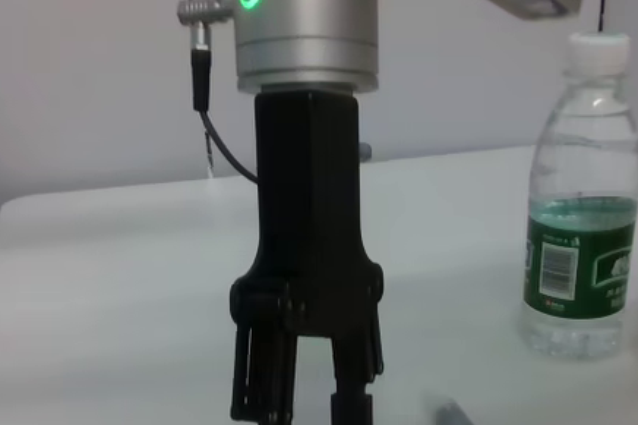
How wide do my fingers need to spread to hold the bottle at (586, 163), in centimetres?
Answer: 5.7 centimetres
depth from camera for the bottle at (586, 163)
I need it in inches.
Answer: 18.9 inches
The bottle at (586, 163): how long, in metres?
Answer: 0.179 metres
